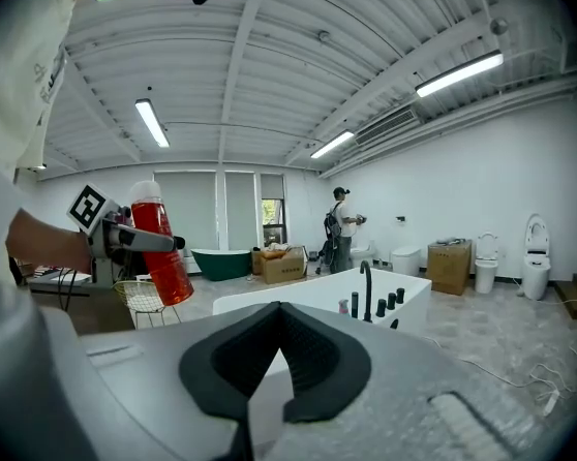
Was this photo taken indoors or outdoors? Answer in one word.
Indoors

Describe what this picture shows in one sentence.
A gripper is in the foreground of a large white room with bathtubs, toilets and cardboard boxes, while another gripper on the left holds a red bottle and a person in a cap stands in the background.

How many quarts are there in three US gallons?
12 quarts

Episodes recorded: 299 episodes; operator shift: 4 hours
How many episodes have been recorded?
299 episodes have been recorded.

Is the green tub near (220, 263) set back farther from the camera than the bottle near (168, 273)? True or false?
True.

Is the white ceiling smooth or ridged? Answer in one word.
Ridged

